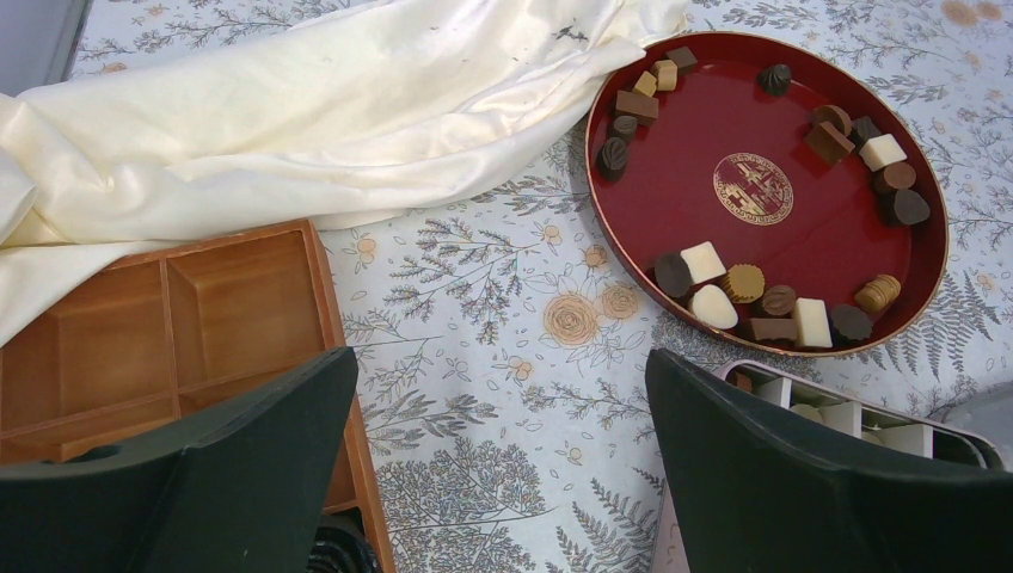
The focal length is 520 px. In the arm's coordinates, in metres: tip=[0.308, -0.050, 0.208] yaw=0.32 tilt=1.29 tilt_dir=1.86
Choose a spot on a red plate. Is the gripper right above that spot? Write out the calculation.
Red plate: pixel (765, 131)
Spot straight below the gripper: (473, 443)
Gap right in the image: about 0.250 m
Gap up in the image: about 0.268 m
Image right, in the arm's axes = (cos(yaw), sin(yaw)) = (cos(0.32), sin(0.32)) = (0.949, 0.315)
Image up, in the arm's axes = (-sin(yaw), cos(yaw)) = (-0.315, 0.949)
Move = gap right * image right + gap up * image up = 0.250 * (0.949, 0.315) + 0.268 * (-0.315, 0.949) = (0.153, 0.333) m
Target = tip + move = (0.308, -0.050) + (0.153, 0.333) = (0.461, 0.283) m
Length of the move = sqrt(0.153^2 + 0.333^2) = 0.366 m
Lined up (within 0.02 m)? 0.366 >= 0.02, so no
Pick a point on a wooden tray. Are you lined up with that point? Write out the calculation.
Wooden tray: pixel (178, 310)
Spot straight below the gripper: (473, 443)
Gap right in the image: about -0.183 m
Gap up in the image: about 0.071 m
Image right, in the arm's axes = (cos(yaw), sin(yaw)) = (cos(0.32), sin(0.32)) = (0.949, 0.315)
Image up, in the arm's axes = (-sin(yaw), cos(yaw)) = (-0.315, 0.949)
Move = gap right * image right + gap up * image up = -0.183 * (0.949, 0.315) + 0.071 * (-0.315, 0.949) = (-0.196, 0.010) m
Target = tip + move = (0.308, -0.050) + (-0.196, 0.010) = (0.112, -0.040) m
Length of the move = sqrt((-0.196)^2 + 0.010^2) = 0.196 m
Lined up (within 0.02 m)? 0.196 >= 0.02, so no
